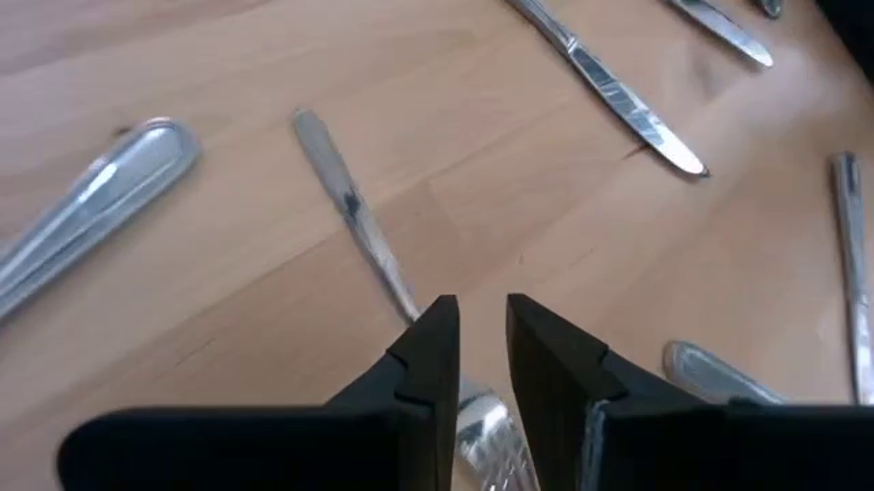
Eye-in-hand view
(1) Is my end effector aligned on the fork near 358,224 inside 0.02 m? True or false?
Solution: False.
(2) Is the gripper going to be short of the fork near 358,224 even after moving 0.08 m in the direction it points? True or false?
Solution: False.
